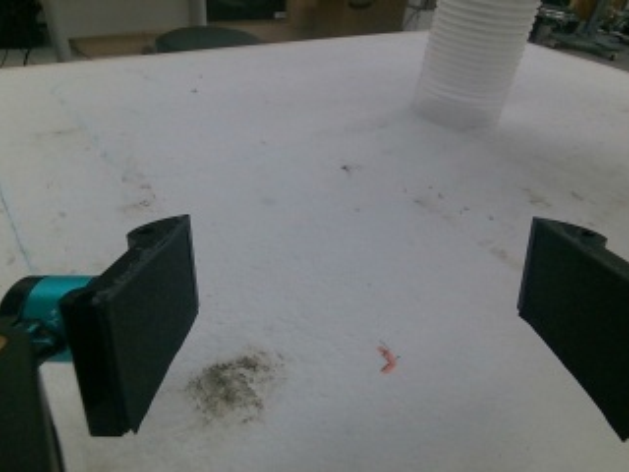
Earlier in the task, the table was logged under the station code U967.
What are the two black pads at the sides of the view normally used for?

They are gripper fingers, used for grasping and holding objects.

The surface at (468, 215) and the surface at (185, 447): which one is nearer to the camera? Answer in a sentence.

Out of the surface at (468, 215) and the surface at (185, 447), closest to the camera is the surface at (185, 447).

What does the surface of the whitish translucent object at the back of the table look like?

It has horizontal ridges running around it, one above another.

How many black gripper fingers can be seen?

Two.

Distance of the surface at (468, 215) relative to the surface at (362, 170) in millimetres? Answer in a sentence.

The segment joining the surface at (362, 170) and the surface at (468, 215) has a length of 69 mm.

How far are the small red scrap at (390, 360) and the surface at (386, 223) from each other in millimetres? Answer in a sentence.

The distance of the small red scrap at (390, 360) from the surface at (386, 223) is about 85 mm.

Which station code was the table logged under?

The table was logged under station code U967.

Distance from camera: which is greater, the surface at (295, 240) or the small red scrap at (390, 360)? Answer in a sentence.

Of the surface at (295, 240) and the small red scrap at (390, 360), the one sitting further away is the surface at (295, 240).

